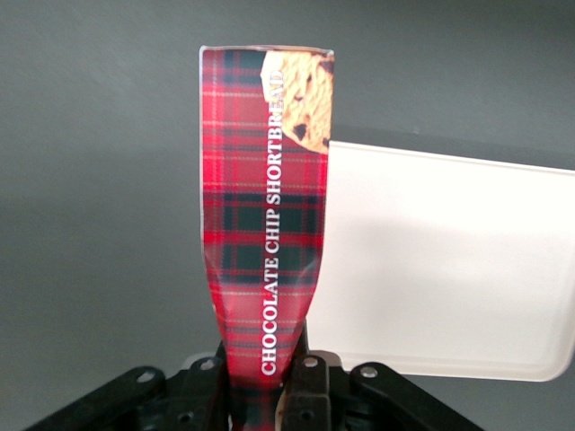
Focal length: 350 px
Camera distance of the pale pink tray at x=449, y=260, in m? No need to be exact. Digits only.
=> 0.40
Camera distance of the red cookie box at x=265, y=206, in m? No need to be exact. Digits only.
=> 0.11
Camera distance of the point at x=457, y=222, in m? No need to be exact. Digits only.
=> 0.40
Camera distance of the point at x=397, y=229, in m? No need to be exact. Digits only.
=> 0.39
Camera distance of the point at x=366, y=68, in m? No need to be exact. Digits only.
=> 0.35
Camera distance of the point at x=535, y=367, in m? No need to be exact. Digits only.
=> 0.44
